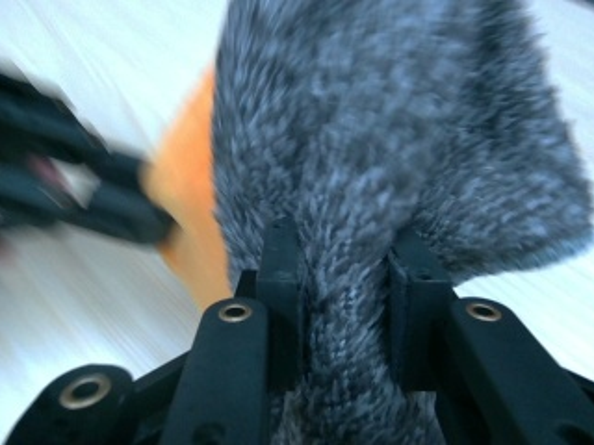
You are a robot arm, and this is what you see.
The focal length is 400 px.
true distance the spot at pixel column 316, row 406 to the spot at pixel column 229, row 317 = 3 cm.
shallower of the spot at pixel column 12, row 217 and the spot at pixel column 489, row 382 = The spot at pixel column 489, row 382.
the spot at pixel column 95, row 160 z-depth = 18 cm.
depth at the spot at pixel column 390, row 141 = 8 cm.
range to the spot at pixel column 316, row 406 = 8 cm.
sensor-to-spot at pixel column 229, row 317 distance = 7 cm.
